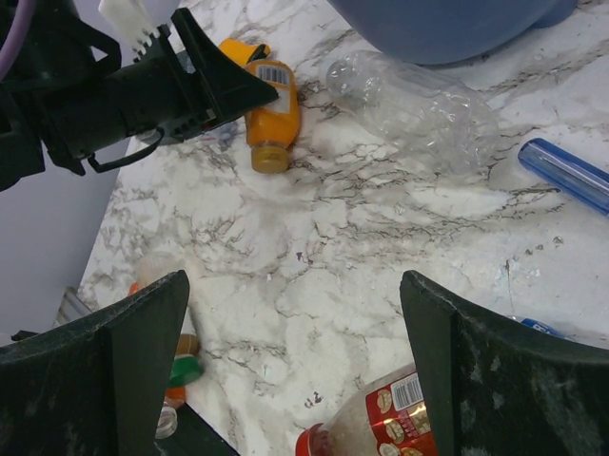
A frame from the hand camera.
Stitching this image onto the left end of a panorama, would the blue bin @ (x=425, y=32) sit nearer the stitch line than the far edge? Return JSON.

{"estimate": "yes"}

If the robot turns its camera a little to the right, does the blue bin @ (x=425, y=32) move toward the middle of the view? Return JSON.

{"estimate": "yes"}

